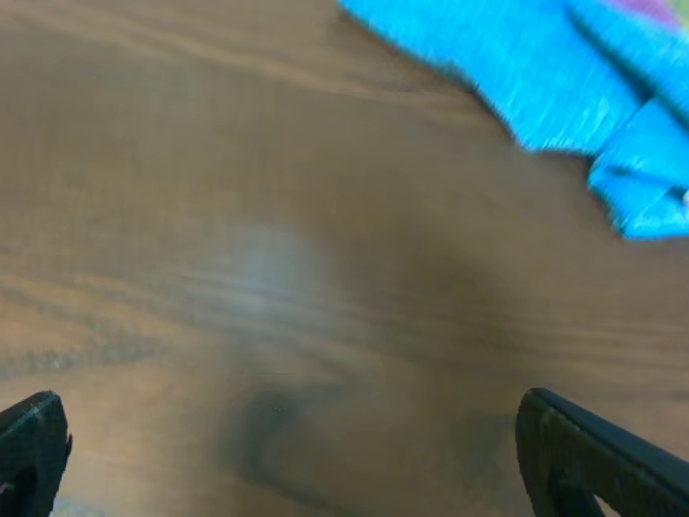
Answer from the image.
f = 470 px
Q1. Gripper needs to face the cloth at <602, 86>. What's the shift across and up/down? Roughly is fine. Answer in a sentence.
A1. Lining up the fingers on the cloth at <602, 86> means moving them 19 centimetres right and 5 centimetres up.

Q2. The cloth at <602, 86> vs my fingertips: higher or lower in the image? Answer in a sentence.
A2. The cloth at <602, 86> is higher in the image.

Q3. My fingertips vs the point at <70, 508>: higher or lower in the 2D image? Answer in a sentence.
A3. In the 2D image, the fingertips appear higher than the point at <70, 508>.

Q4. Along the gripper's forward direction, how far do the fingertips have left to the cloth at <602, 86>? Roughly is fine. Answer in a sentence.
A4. The approach-axis offset between the TCP and the cloth at <602, 86> is 22 centimetres.

